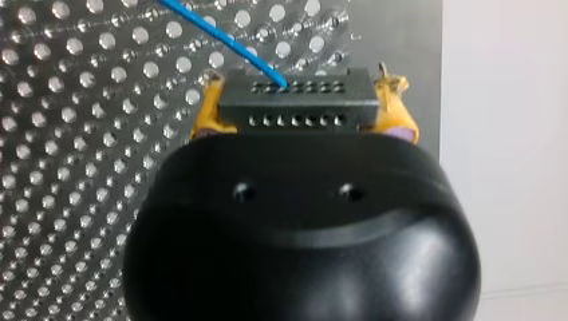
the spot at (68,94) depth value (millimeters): 251
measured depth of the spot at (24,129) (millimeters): 262
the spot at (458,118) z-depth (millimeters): 265
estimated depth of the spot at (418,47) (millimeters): 238
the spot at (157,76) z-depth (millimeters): 246
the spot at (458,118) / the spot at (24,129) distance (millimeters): 284
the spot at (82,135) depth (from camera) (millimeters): 264
